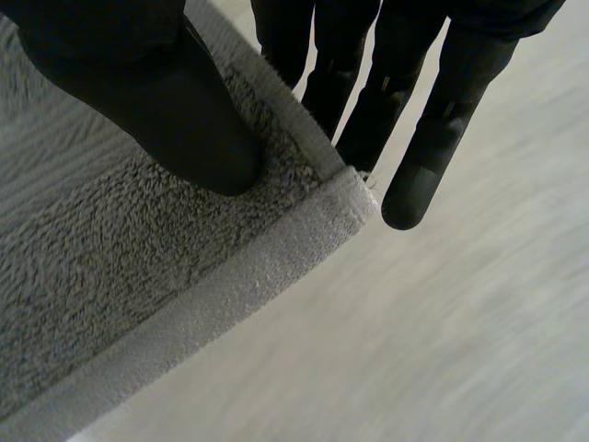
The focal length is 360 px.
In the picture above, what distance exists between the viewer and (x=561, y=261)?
2.023ft

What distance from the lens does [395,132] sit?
591mm

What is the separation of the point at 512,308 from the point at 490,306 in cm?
4.0

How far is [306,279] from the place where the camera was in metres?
0.571

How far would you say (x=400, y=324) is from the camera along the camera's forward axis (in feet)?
1.918

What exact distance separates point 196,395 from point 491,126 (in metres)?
0.646

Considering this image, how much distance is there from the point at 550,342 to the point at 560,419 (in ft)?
0.428

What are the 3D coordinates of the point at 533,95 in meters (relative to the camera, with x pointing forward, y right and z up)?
(0.619, 0.417, 0.212)

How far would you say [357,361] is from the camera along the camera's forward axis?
1.888ft

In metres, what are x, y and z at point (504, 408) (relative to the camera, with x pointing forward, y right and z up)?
(0.601, 0.357, -0.319)

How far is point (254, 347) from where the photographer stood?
1.830ft

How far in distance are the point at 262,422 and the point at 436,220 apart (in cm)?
42.3

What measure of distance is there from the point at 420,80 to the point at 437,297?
0.359 meters

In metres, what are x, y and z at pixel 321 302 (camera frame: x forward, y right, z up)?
(0.571, 0.048, -0.133)

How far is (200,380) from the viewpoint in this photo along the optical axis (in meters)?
0.548

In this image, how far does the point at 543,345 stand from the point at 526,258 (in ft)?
0.497

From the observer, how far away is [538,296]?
24.06 inches

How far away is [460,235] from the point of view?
59.9cm
